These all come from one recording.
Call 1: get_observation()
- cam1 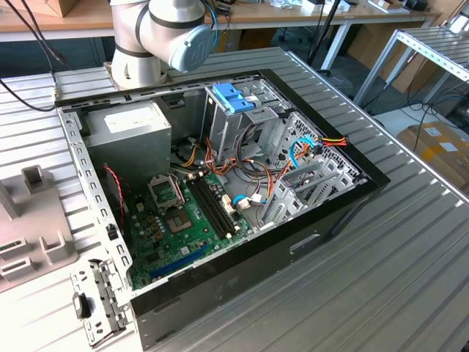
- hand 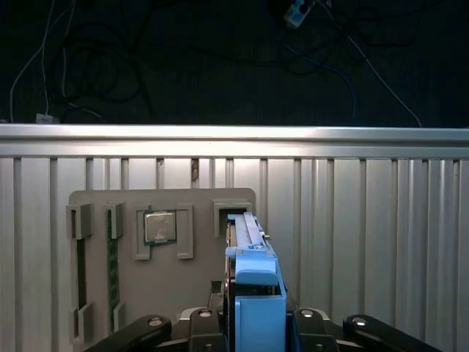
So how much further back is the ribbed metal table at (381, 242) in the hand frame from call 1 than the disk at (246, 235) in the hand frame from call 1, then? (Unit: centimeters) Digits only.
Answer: 17.4
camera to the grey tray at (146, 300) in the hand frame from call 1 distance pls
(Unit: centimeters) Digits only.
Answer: 32.4
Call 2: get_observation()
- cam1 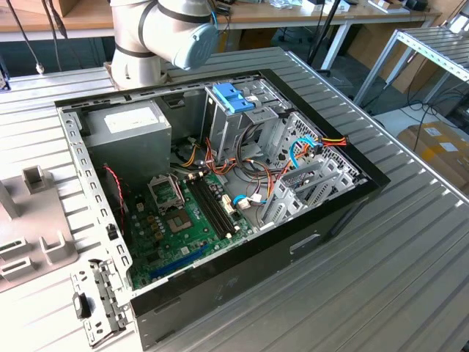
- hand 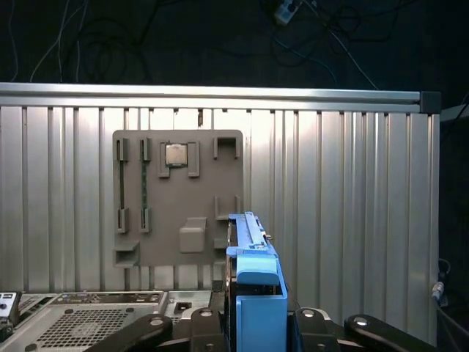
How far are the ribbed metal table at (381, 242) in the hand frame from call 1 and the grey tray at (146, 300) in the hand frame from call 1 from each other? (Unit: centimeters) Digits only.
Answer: 28.4
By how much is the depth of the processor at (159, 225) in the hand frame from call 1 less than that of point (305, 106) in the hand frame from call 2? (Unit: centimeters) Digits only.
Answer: 17.0
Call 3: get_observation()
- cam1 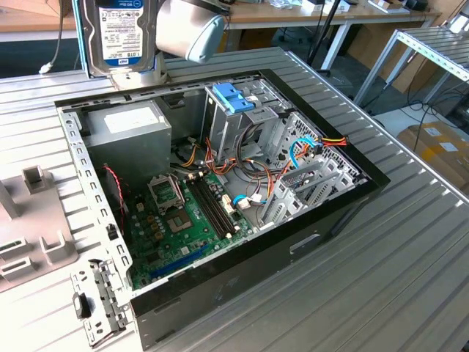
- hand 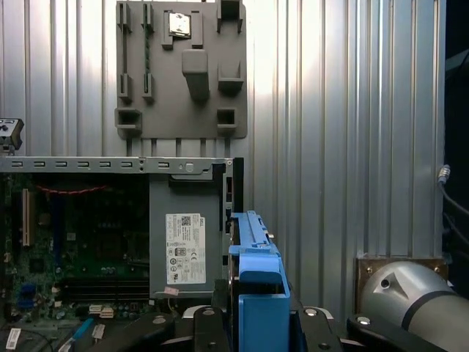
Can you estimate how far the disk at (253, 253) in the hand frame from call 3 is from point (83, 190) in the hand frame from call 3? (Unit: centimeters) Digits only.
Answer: 23.9
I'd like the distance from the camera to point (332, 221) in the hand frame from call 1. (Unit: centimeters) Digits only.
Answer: 34.6
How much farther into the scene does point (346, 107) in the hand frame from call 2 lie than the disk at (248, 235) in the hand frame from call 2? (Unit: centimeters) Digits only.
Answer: 32.9
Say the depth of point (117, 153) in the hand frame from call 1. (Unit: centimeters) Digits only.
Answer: 32.9
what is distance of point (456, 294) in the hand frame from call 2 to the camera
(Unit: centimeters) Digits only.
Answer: 133.3
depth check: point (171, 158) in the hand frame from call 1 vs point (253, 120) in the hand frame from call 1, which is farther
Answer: point (253, 120) in the hand frame from call 1
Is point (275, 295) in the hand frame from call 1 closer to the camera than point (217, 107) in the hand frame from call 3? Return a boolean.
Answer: true
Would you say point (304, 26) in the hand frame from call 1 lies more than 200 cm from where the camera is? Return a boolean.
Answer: false
